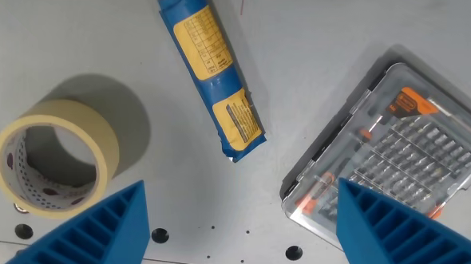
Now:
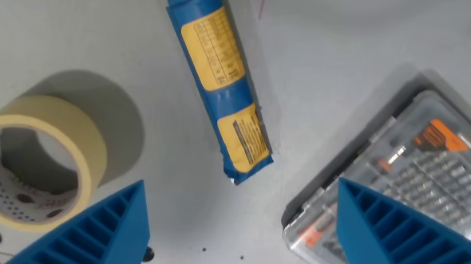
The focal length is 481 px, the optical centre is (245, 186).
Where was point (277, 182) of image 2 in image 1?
[272, 159]
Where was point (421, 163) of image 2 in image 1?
[398, 129]
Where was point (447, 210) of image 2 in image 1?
[428, 169]
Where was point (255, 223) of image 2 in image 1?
[256, 199]
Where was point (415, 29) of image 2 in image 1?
[380, 9]
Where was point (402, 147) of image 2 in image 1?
[380, 116]
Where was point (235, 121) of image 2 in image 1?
[228, 105]
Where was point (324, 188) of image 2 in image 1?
[314, 160]
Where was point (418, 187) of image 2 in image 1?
[399, 151]
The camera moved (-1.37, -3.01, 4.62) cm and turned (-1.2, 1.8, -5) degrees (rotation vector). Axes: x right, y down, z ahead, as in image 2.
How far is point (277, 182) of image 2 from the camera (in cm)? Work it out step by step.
In image 1: (272, 159)
Lens distortion: small
With the camera's turn undone = (272, 159) rotated by (1.2, -1.8, 5) degrees = (260, 151)
Disparity in y = 151 - 182 = -31 px
Pixels from centre = 151 - 186 = -35 px
Depth = (focal length * move down - pixels from centre * move ahead) / disparity = (481 * (-3.01) - (-35) * 4.62) / (-31) = (-1447.81 - (-161.7)) / (-31) = -1286.11 / (-31) = 41.5 cm
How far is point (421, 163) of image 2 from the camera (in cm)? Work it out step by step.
In image 1: (398, 129)
Lens distortion: small
With the camera's turn undone = (398, 129) rotated by (1.2, -1.8, 5) degrees = (387, 132)
Disparity in x = 387 - 421 = -34 px
Pixels from centre = 387 - 245 = 142 px
Depth = (focal length * move right - pixels from centre * move ahead) / disparity = (481 * (-1.37) - 142 * 4.62) / (-34) = (-658.97 - 656.04) / (-34) = -1315.01 / (-34) = 38.7 cm
